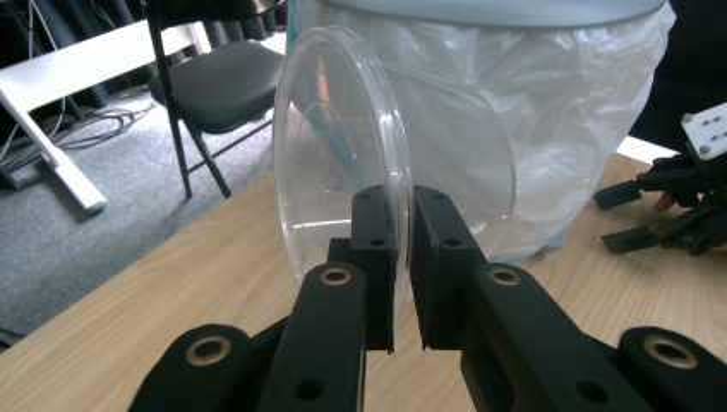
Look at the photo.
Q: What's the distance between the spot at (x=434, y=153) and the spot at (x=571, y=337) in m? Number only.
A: 0.166
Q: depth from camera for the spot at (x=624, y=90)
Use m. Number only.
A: 0.199
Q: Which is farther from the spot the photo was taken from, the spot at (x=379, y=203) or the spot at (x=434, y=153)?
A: spot at (x=434, y=153)
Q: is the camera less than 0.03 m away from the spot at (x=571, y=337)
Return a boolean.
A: False
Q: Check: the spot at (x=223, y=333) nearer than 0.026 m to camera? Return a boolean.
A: False
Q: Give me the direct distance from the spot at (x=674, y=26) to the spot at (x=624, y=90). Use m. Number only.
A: 1.085
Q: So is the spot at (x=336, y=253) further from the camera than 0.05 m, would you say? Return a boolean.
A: True
